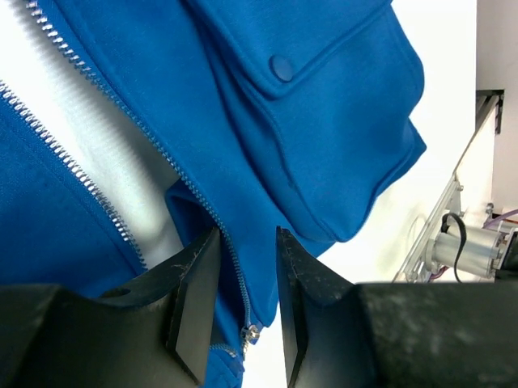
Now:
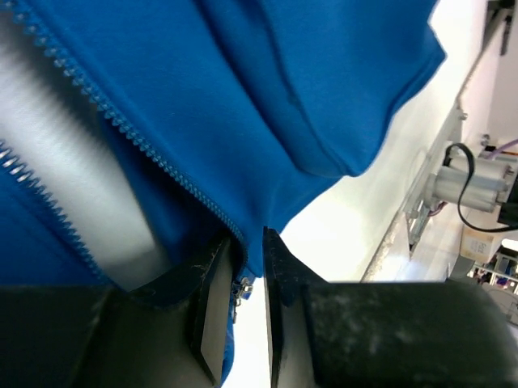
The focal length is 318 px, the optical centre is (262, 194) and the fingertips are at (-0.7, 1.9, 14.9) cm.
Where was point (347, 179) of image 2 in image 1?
[338, 244]
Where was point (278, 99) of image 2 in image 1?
[282, 185]
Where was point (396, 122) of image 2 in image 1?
[393, 193]
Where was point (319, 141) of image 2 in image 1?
[312, 215]
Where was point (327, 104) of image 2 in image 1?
[321, 186]
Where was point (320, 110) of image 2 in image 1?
[315, 191]
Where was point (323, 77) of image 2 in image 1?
[318, 166]
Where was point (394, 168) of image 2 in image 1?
[394, 232]
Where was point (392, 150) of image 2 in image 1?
[391, 217]
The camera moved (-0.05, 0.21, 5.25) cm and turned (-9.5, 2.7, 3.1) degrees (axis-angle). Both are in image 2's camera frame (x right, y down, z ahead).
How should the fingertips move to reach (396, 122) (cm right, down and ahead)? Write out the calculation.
In image 1: (393, 193)
Lens distortion: small
Corrected for the turn = (393, 193) rotated by (9.5, -2.7, -3.1) degrees = (376, 134)
Shift in x = 376 − 396 = -20 px
Pixels from centre = 376 − 262 = 114 px
Depth = (focal length × move right − pixels from centre × move ahead) / shift = (318 × (-0.05) − 114 × 5.25) / (-20) = (-15.9 − 598.5) / (-20) = -614.4 / (-20) = 30.7 cm
Right of the camera ≈ 13.1 cm
Down from the camera ≈ -7.0 cm
Offset = (right, down, depth) − fingertips = (13.1, -7.0, 30.7) − (-0.7, 1.9, 14.9) = (13.8, -8.9, 15.8) cm
Would closing now pinch that exact spot? no
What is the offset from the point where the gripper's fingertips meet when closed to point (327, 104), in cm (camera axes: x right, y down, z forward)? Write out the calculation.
In image 1: (321, 186)
Lens distortion: small
Corrected for the turn = (321, 186) rotated by (9.5, -2.7, -3.1) degrees = (305, 130)
Shift in y = 130 − 104 = 26 px
Pixels from centre = 130 − 194 = -64 px
Depth = (focal length × move down − pixels from centre × move ahead) / shift = (318 × 0.21 − (-64) × 5.25) / 26 = (66.78 − (-336)) / 26 = 402.78 / 26 = 15.5 cm
Right of the camera = (x − centre x) × depth / focal length = (327 − 262) × 15.5 / 318 = 3.2 cm
Down from the camera = (y − centre y) × depth / focal length = (104 − 194) × 15.5 / 318 = -4.4 cm
Offset = (right, down, depth) − fingertips = (3.2, -4.4, 15.5) − (-0.7, 1.9, 14.9) = (3.9, -6.3, 0.6) cm
Would closing now pinch that exact spot? no
